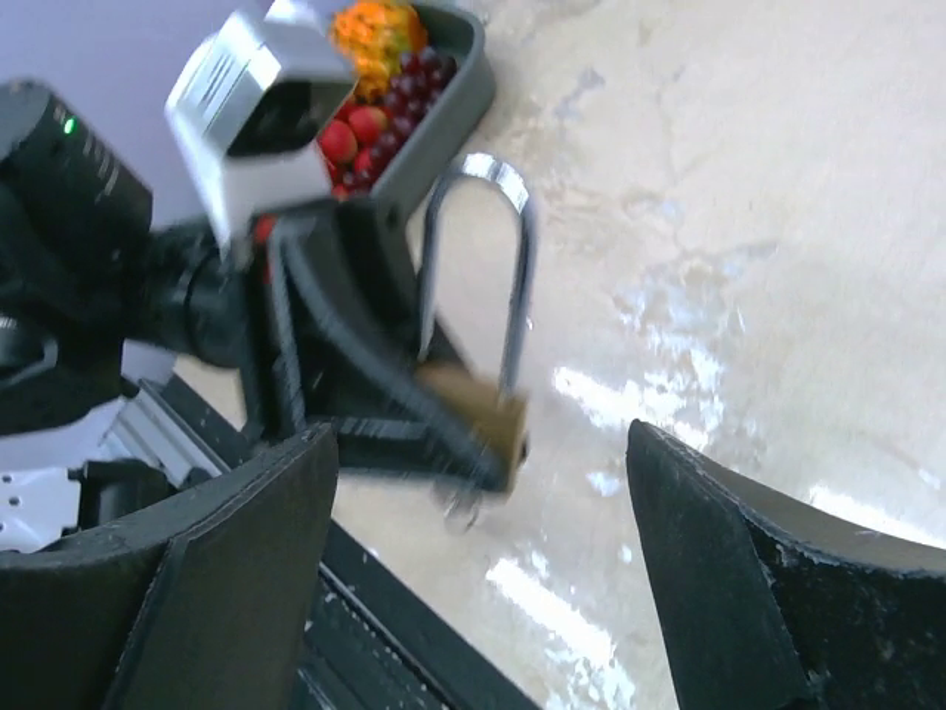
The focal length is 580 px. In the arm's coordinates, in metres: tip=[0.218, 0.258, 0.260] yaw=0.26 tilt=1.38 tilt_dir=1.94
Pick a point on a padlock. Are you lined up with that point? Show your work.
Padlock: at (488, 406)
Going straight down, the gripper lands at: (695, 561)
Offset right in the picture ≈ -0.027 m
Offset up in the picture ≈ 0.032 m
Picture right, in the arm's axes = (cos(yaw), sin(yaw)) = (cos(0.26), sin(0.26)) = (0.966, 0.257)
Picture up, in the arm's axes = (-sin(yaw), cos(yaw)) = (-0.257, 0.966)
Move = offset right * picture right + offset up * picture up = -0.027 * (0.966, 0.257) + 0.032 * (-0.257, 0.966) = (-0.034, 0.024) m
New position = tip + move = (0.218, 0.258) + (-0.034, 0.024) = (0.184, 0.282) m
Length of the move = sqrt((-0.034)^2 + 0.024^2) = 0.042 m
Lined up (within 0.02 m)? 0.042 >= 0.02, so no
